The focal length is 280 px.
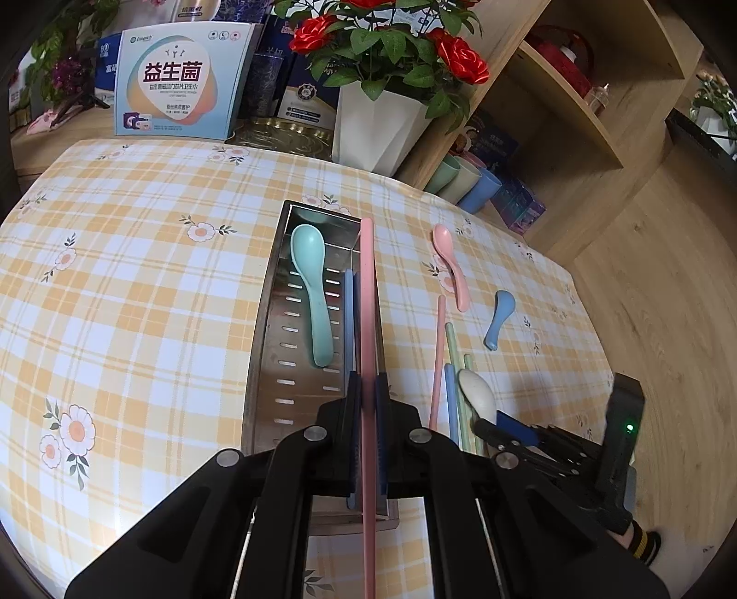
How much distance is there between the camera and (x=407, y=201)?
0.436 metres

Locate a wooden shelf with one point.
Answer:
[576, 115]

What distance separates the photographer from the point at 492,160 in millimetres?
692

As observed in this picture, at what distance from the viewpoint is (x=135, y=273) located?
0.197 metres

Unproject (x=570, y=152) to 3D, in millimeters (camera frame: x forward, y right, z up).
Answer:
(534, 551, 414)

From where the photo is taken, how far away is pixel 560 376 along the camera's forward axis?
368 mm

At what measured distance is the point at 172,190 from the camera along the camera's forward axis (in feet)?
0.879

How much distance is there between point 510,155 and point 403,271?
65.0 cm

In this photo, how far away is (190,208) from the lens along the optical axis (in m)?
0.265

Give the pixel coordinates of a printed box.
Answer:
[179,83]

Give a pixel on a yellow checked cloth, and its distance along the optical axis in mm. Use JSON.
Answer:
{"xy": [138, 277], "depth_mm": 197}

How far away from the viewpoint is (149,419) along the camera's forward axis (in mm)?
145

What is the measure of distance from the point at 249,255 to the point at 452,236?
330mm

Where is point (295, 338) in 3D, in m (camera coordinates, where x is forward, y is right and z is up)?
(0.234, -0.060, -0.027)

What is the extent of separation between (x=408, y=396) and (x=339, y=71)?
1.359 ft

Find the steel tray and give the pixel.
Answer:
(271, 323)

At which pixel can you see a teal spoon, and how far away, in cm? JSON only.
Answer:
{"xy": [313, 286], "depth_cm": 25.1}

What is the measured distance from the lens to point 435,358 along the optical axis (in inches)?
11.20

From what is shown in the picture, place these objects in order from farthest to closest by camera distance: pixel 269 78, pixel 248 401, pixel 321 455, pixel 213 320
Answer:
pixel 269 78 → pixel 213 320 → pixel 248 401 → pixel 321 455

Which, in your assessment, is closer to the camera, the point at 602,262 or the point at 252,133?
the point at 252,133

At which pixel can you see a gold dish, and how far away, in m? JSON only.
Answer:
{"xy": [281, 136], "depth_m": 0.490}

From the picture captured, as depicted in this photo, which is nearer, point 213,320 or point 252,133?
point 213,320

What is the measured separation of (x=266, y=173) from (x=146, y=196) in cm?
17.4
